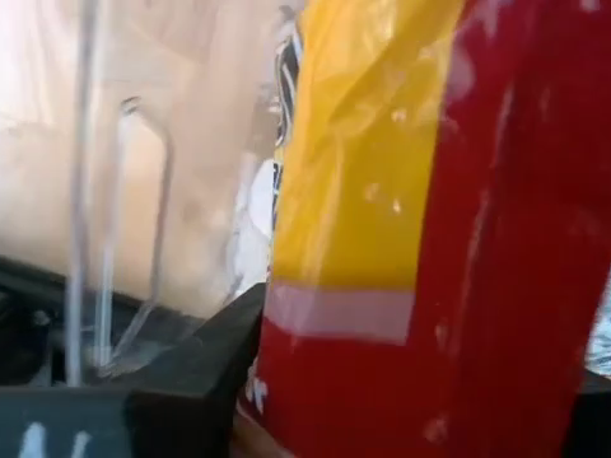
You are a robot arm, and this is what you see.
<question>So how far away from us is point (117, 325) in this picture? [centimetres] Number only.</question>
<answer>20.9</answer>
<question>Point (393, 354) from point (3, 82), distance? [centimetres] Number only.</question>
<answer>20.9</answer>
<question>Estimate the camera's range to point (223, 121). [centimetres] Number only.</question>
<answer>17.7</answer>
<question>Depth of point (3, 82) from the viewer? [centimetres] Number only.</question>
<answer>18.1</answer>
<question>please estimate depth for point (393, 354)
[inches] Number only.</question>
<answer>2.4</answer>
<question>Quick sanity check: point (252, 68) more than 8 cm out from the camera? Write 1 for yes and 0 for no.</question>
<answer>1</answer>
